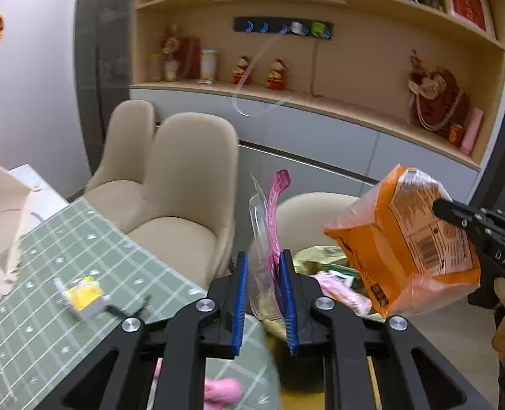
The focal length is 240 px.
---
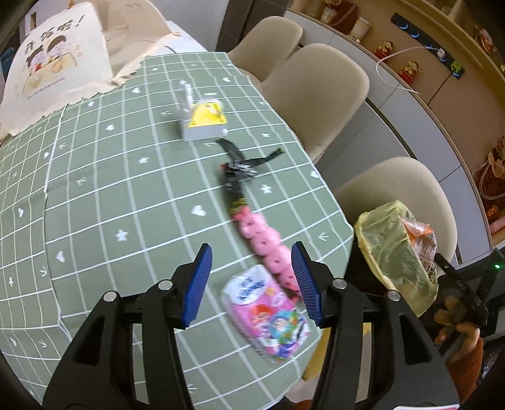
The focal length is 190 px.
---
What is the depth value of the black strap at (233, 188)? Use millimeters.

roughly 231 millimeters

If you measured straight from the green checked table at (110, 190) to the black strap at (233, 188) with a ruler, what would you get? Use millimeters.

roughly 161 millimeters

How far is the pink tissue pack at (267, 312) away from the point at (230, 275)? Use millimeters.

roughly 58 millimeters

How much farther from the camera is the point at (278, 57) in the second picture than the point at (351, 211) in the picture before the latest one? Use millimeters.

614 millimeters

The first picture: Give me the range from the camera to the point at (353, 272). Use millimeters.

roughly 443 millimeters

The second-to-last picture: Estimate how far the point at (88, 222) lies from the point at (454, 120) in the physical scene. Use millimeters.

roughly 1345 millimeters

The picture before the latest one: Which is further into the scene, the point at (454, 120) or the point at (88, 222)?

the point at (454, 120)

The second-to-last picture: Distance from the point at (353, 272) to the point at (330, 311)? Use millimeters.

roughly 425 millimeters

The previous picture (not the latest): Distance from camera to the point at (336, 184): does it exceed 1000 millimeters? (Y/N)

N

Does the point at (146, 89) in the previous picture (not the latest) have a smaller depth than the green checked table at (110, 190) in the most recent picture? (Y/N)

N

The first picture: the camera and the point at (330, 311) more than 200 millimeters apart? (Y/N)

N

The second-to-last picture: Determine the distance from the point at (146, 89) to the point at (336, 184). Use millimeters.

roughly 1029 millimeters

